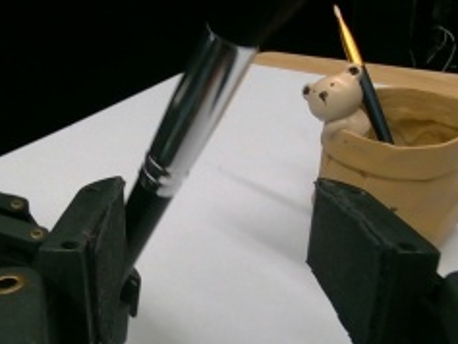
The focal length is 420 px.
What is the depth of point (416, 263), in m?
0.07
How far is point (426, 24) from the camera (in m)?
1.63
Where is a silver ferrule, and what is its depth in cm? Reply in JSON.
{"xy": [221, 60], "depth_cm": 8.2}
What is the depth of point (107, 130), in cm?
48.2
